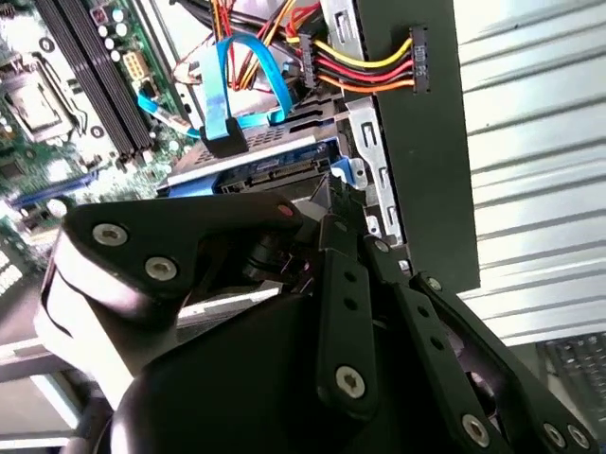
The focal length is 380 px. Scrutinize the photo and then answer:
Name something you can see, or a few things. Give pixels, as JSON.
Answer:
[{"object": "blue data cable", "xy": [222, 90]}]

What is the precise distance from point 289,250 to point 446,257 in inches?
4.88

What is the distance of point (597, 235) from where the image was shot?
1.303ft

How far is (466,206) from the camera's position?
19.0cm

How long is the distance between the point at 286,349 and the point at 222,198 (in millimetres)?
48

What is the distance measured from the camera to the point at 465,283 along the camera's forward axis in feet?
0.703

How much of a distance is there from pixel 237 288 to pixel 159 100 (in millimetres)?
264

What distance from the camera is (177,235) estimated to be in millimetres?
83

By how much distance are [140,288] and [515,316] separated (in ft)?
1.620

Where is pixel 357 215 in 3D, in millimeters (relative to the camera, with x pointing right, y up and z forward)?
(22, 4, 145)

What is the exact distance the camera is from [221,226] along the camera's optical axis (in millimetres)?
95

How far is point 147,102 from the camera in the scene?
0.278m

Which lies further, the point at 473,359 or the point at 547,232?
the point at 547,232

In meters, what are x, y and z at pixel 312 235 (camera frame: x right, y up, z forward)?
(0.004, -0.004, 0.122)

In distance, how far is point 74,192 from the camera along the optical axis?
14.64 inches

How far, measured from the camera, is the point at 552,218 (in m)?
0.389

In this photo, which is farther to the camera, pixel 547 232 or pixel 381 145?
pixel 547 232

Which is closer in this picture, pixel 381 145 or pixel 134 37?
pixel 381 145
